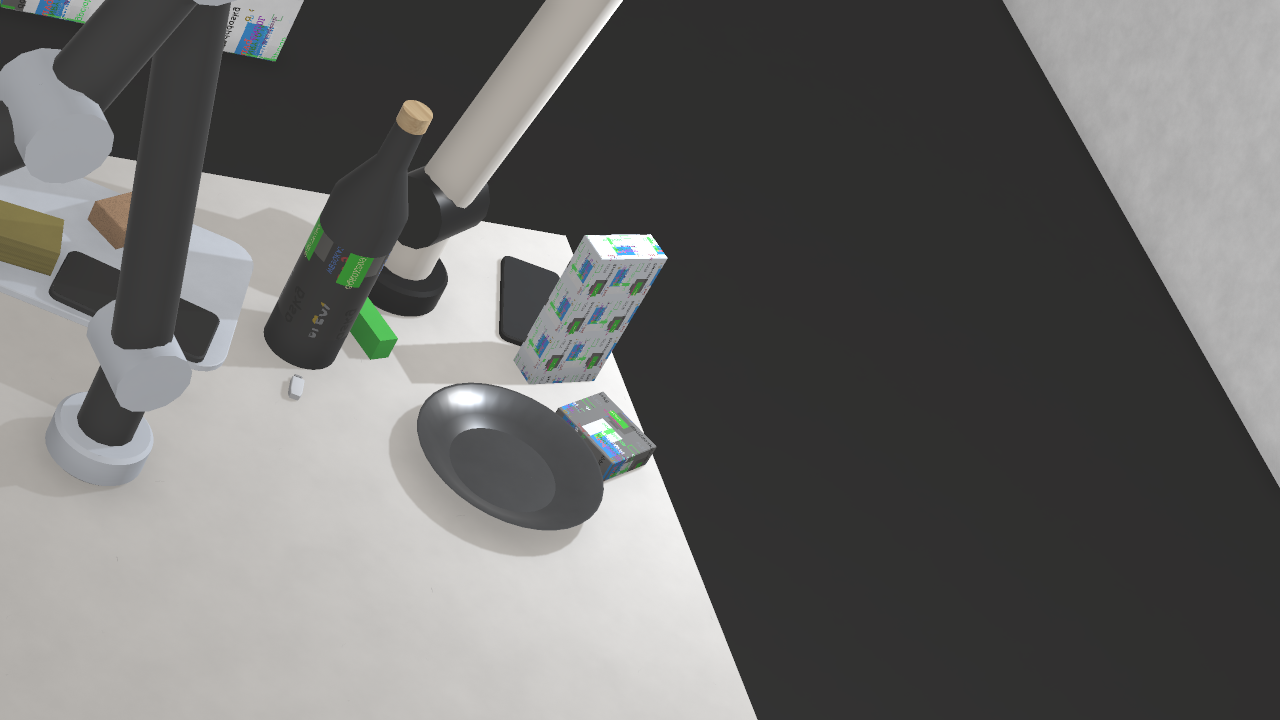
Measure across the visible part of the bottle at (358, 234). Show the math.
Physical size ≈ 7.4 cm
Opposite edges: (320, 215), (390, 250)
Size in the image = √((390 - 320)² + (250 - 215)²) = 78 px
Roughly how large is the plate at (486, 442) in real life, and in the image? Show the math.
Physical size ≈ 19.7 cm
Opposite edges: (422, 406), (598, 506)
Size in the image = √((598 - 422)² + (506 - 406)²) = 202 px
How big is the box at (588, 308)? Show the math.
Physical size ≈ 18.7 cm
Opposite edges: (543, 383), (633, 234)
Size in the image = √((633 - 543)² + (383 - 234)²) = 174 px
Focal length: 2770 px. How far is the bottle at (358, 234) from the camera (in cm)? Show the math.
Depth = focal length × physical size / size in the image = 2770 × 7.4 / 78 = 262.8 cm
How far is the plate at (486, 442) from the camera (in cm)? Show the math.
Depth = focal length × physical size / size in the image = 2770 × 19.7 / 202 = 270.1 cm
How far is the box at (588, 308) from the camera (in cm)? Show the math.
Depth = focal length × physical size / size in the image = 2770 × 18.7 / 174 = 297.7 cm
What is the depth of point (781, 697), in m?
4.07
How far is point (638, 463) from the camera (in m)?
2.81
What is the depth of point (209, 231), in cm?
268.9
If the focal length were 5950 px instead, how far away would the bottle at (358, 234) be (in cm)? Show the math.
Depth = focal length × physical size / size in the image = 5950 × 7.4 / 78 = 564.5 cm
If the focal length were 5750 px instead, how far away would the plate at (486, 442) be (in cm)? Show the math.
Depth = focal length × physical size / size in the image = 5750 × 19.7 / 202 = 560.8 cm
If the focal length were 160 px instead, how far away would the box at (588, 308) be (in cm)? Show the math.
Depth = focal length × physical size / size in the image = 160 × 18.7 / 174 = 17.2 cm
